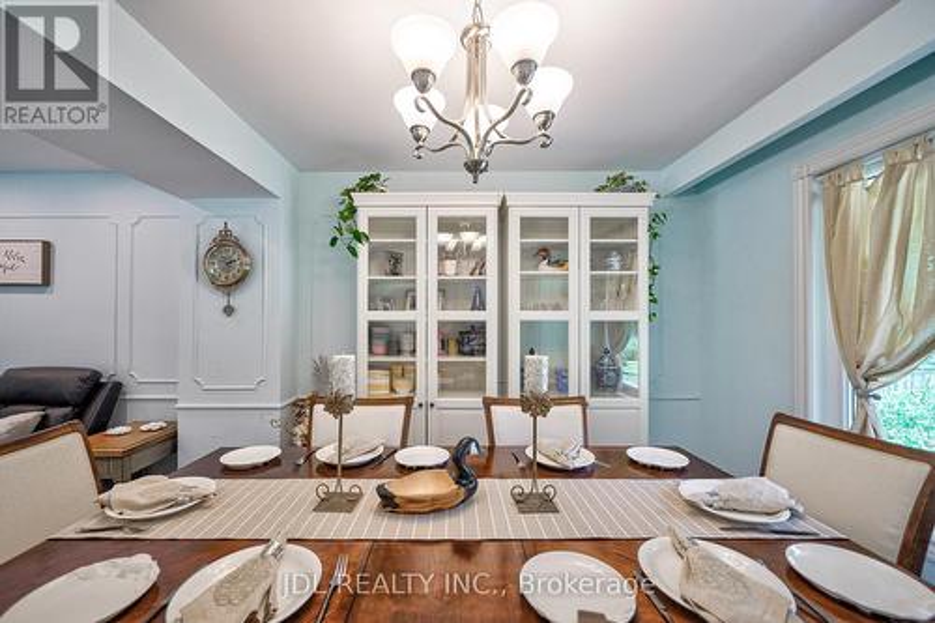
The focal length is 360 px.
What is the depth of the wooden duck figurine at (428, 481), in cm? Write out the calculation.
Endpoints: (380, 506), (481, 450)
Real size: about 32.4 cm
Size in pixels = sqrt((481 - 380)^2 + (506 - 450)^2) = 115 px
Depth = focal length * real size / size in pixels = 360 * 32.4 / 115 = 101.4 cm
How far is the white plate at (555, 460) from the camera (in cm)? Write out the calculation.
Endpoints: (527, 457), (595, 459)
Real size: about 24.9 cm
Size in pixels = sqrt((595 - 527)^2 + (459 - 457)^2) = 68 px
Depth = focal length * real size / size in pixels = 360 * 24.9 / 68 = 131.8 cm
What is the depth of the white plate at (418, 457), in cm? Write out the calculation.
Endpoints: (394, 459), (450, 454)
Real size: about 21.1 cm
Size in pixels = sqrt((450 - 394)^2 + (459 - 454)^2) = 56 px
Depth = focal length * real size / size in pixels = 360 * 21.1 / 56 = 135.6 cm
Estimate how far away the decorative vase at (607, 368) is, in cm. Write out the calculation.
Endpoints: (607, 346), (606, 391)
Real size: about 30.1 cm
Size in pixels = sqrt((607 - 606)^2 + (391 - 346)^2) = 45 px
Depth = focal length * real size / size in pixels = 360 * 30.1 / 45 = 240.8 cm
